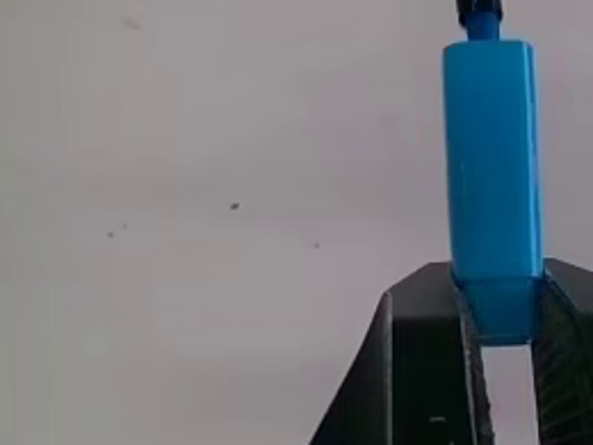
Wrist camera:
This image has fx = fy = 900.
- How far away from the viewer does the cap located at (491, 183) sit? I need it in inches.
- approx. 4 inches
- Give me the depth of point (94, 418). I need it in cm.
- approx. 18 centimetres
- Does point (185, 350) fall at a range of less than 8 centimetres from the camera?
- no
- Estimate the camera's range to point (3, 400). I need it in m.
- approx. 0.17 metres
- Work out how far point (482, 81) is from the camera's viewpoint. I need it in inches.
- approx. 4 inches
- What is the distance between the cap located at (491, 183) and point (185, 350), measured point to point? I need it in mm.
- approx. 100 millimetres
